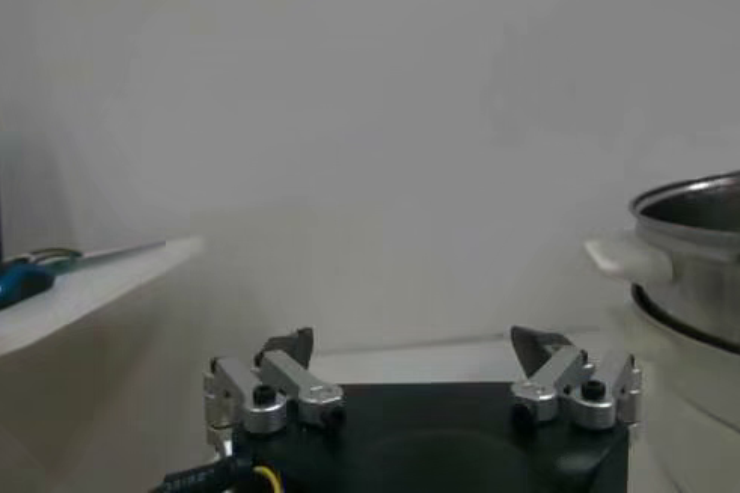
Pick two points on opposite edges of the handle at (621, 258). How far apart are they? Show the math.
Real span ≈ 5.2 cm
Edges: (591, 258), (669, 258)
Apparent span = 669 - 591 = 78 px
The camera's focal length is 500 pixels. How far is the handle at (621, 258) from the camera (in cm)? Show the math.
Distance = focal length × real span / apparent span = 500 × 5.2 / 78 = 33.3 cm
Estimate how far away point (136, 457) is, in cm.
82.4
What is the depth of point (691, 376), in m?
0.328
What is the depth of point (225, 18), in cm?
69.1
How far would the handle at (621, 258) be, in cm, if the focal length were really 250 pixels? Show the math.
Distance = focal length × real span / apparent span = 250 × 5.2 / 78 = 16.7 cm
